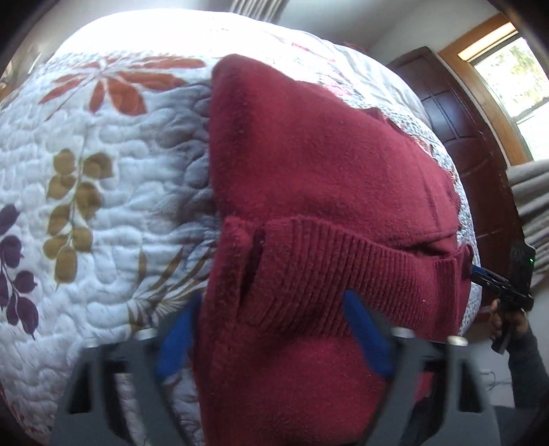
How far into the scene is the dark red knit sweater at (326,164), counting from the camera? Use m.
0.15m.
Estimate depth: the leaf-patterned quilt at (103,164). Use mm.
107mm.
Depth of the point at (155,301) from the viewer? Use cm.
11cm.
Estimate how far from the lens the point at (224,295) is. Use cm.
10cm.
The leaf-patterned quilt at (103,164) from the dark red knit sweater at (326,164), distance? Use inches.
6in.
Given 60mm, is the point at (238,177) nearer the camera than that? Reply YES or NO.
NO.
